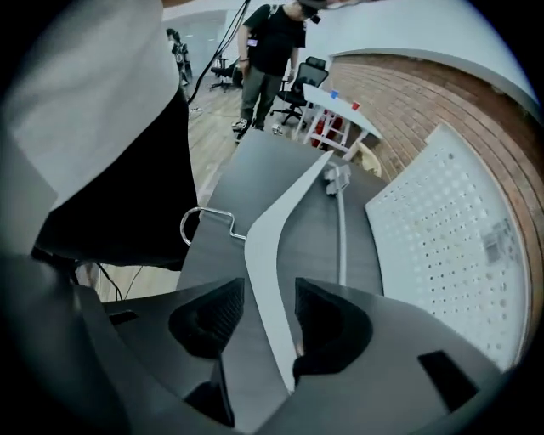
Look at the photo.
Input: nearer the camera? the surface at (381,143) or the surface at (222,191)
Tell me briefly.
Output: The surface at (222,191), by the look of it.
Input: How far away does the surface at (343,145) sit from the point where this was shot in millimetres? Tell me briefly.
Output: Looks like 821 mm.
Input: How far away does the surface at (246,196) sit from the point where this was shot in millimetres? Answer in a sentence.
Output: The camera is 192 mm from the surface at (246,196).
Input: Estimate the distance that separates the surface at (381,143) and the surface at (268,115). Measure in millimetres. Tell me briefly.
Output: ~1861 mm
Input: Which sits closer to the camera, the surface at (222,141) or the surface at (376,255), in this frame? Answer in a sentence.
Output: The surface at (376,255) is closer to the camera.
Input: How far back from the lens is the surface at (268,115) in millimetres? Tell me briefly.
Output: Approximately 1864 mm.
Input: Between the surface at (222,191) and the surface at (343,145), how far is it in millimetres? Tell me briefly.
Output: Approximately 1017 mm.
